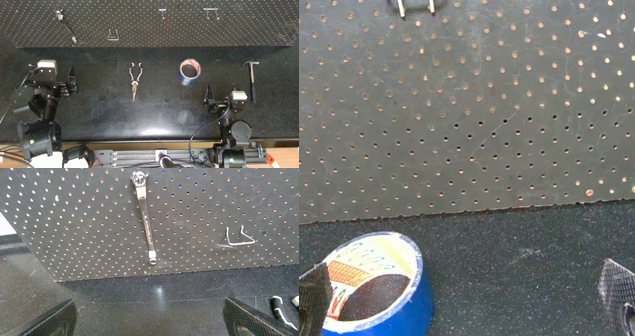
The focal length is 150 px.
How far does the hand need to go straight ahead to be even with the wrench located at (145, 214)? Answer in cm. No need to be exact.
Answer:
21 cm
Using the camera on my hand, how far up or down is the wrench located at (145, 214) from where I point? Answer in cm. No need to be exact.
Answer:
1 cm up
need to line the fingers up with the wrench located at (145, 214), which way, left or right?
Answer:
left
